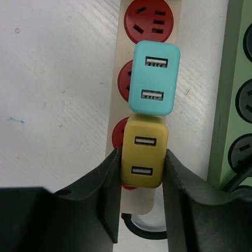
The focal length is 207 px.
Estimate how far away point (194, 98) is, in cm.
19.1
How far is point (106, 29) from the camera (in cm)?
18.0
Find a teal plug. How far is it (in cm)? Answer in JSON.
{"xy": [154, 78], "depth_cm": 11.5}
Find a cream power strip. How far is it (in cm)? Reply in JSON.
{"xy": [148, 21], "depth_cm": 15.1}
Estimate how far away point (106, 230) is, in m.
0.076
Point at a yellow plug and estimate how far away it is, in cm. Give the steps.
Pixel: (143, 152)
Edges: (122, 148), (165, 154)
Span in pixels = √((165 - 122)² + (154 - 148)²) = 43 px
True span ≈ 2.6 cm
Depth = focal length · true span / span in pixels = 207 · 2.6 / 43 = 12.5 cm
